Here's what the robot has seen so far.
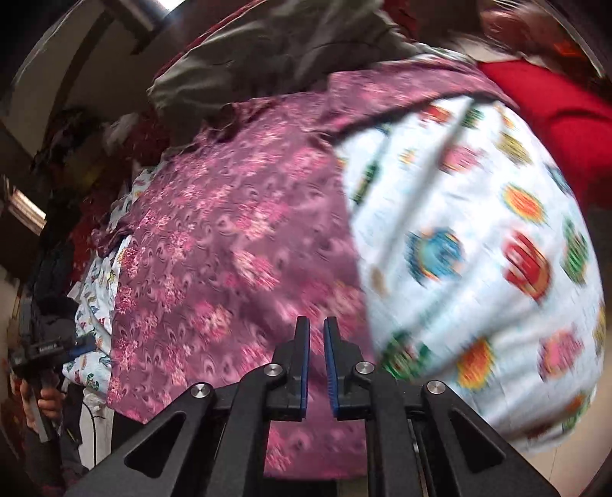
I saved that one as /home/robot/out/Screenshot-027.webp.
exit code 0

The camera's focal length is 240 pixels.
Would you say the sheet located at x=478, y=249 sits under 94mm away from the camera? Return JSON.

{"result": false}

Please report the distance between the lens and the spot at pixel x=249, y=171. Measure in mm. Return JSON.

{"result_mm": 286}

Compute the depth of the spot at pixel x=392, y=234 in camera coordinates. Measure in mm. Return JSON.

{"result_mm": 177}

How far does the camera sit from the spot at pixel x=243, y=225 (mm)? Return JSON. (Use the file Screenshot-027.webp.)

{"result_mm": 242}

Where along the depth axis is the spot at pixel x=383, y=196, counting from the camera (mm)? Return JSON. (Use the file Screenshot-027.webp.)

{"result_mm": 189}

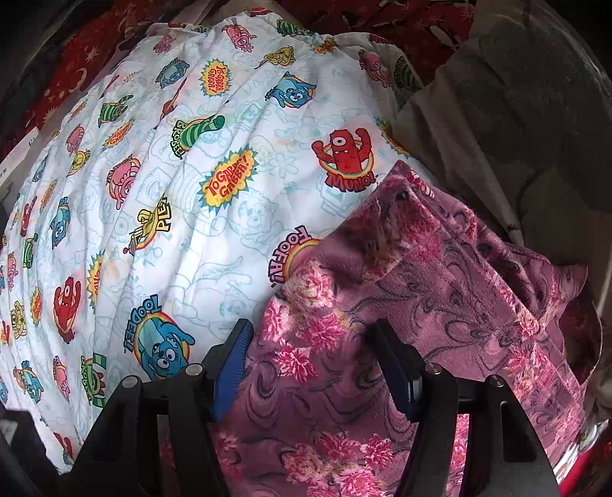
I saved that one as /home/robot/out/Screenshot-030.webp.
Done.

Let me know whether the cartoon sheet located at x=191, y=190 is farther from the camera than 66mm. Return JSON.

{"result": true}

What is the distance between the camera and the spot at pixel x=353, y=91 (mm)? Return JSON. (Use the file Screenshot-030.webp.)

{"result_mm": 154}

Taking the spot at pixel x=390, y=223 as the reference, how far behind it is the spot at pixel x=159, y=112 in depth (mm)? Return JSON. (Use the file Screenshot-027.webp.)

{"result_mm": 246}

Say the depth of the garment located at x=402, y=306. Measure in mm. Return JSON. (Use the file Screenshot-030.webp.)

{"result_mm": 112}

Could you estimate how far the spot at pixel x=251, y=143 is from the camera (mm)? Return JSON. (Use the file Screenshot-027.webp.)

{"result_mm": 325}

